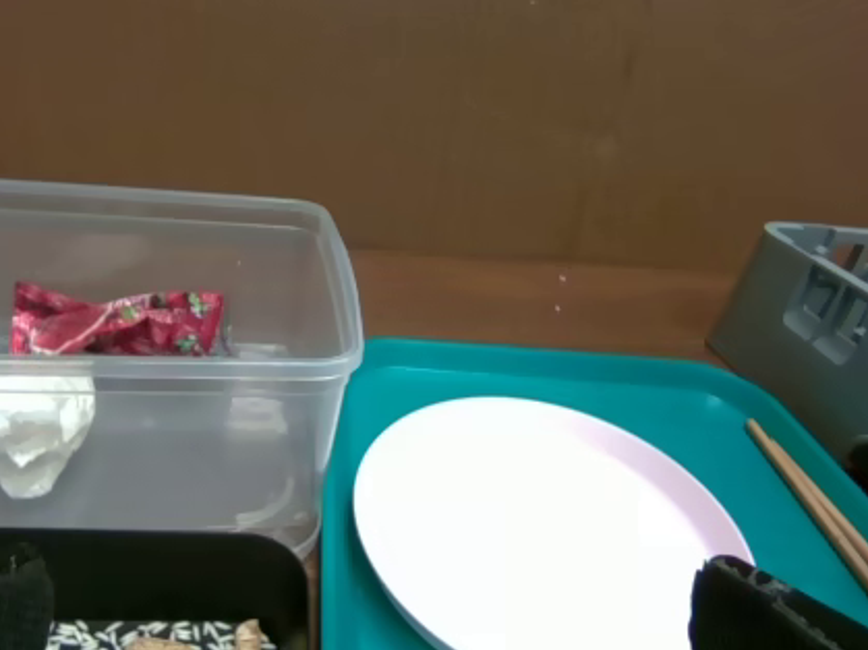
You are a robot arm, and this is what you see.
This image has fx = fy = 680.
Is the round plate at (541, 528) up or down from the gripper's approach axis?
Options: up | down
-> down
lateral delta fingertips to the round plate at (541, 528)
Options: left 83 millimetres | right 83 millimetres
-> right 83 millimetres
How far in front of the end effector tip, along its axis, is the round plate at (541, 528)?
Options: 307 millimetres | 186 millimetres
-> 186 millimetres
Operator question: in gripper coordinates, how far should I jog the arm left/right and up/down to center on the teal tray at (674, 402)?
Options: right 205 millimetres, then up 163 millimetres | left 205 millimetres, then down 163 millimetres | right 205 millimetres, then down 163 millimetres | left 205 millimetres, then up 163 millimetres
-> right 205 millimetres, then down 163 millimetres
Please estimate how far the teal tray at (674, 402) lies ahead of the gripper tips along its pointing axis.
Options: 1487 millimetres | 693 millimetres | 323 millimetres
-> 323 millimetres
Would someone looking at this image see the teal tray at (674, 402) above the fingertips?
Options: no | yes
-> yes
